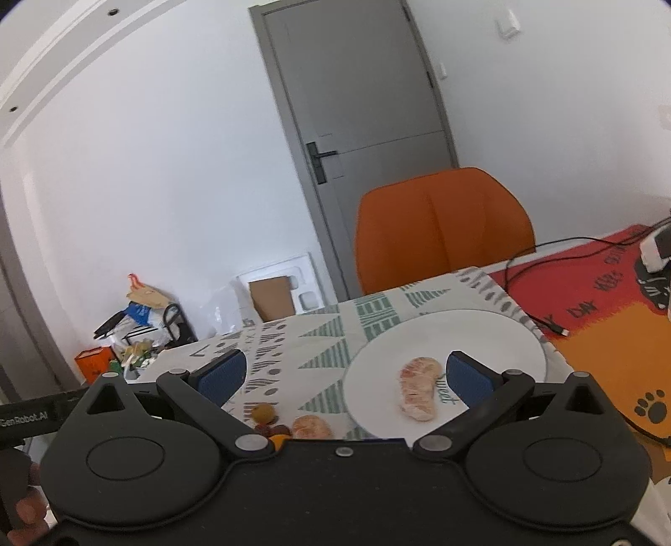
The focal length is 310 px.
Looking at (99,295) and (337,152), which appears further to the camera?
(99,295)

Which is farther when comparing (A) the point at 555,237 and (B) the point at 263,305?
(B) the point at 263,305

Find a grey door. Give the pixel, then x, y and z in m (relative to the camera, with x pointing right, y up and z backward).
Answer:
[369, 105], at (0.137, 0.926, -1.512)

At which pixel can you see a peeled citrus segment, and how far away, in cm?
[420, 393], 28.8 cm

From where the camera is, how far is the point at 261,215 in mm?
1696

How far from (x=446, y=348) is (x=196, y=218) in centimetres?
170.8

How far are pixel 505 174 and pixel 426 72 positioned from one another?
0.804 m

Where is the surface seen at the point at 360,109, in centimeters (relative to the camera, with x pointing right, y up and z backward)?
(8.4, 89.9, -151.7)

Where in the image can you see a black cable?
(562, 329)

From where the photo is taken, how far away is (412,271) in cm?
76.5

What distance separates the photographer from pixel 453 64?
119.2cm

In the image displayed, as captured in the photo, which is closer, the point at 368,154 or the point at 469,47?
the point at 469,47

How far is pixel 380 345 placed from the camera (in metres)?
0.364

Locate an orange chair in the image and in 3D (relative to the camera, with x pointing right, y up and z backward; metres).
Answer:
(445, 227), at (0.267, 0.132, -0.795)

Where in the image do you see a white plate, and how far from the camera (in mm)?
(503, 336), 309 mm

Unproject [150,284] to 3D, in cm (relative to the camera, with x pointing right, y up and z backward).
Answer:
(-128.0, -4.5, -179.0)

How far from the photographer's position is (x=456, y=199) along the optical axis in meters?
0.778

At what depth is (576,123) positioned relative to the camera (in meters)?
0.622

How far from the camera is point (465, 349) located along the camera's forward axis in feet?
1.103

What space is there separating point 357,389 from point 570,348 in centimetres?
25.4

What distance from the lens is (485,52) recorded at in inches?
35.15

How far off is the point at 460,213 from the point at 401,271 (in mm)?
228
